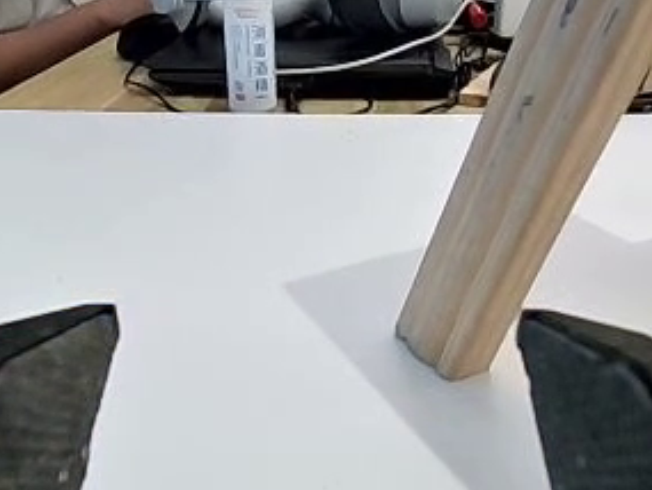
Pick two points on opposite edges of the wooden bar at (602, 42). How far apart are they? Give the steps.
Real span ≈ 3.6 cm
Edge pixels: (532, 6), (647, 66)
Span in the image = √((647 − 532)² + (66 − 6)²) = 130 px
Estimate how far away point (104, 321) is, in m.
0.096
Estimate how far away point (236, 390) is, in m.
0.234
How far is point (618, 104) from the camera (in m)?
0.188
